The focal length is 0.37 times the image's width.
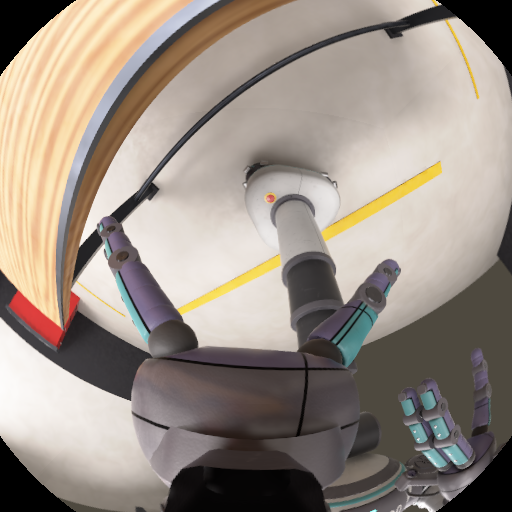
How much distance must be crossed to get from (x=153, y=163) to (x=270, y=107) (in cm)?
66.4

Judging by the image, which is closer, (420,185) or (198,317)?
(420,185)

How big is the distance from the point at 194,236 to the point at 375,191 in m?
1.151

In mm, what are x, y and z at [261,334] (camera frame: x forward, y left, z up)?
(2051, -64, -907)

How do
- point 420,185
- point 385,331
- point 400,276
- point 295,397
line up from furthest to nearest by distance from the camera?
point 385,331
point 400,276
point 420,185
point 295,397

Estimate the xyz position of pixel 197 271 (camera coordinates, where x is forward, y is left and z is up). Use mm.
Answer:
(1371, 440, -117)

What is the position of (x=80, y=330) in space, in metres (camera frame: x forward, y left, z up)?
(2.074, 3.045, -1.293)

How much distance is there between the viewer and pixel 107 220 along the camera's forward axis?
67mm

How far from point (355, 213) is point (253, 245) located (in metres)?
0.671

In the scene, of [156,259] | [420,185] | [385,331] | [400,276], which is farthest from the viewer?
[385,331]

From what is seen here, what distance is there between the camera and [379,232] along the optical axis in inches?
43.16

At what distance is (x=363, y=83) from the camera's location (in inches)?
20.57

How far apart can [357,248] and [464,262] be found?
5.964 feet

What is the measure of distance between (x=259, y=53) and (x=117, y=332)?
3.868 metres

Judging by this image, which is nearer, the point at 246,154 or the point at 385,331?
the point at 246,154

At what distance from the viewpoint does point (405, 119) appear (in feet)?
1.946

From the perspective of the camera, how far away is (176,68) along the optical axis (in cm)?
7.3

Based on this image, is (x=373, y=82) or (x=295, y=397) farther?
(x=373, y=82)

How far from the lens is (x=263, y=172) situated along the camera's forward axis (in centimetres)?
66.4

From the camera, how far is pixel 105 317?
7.023ft

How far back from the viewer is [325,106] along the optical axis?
64.1 cm

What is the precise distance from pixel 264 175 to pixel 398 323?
278.6 cm

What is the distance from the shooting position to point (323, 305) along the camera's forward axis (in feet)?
1.150
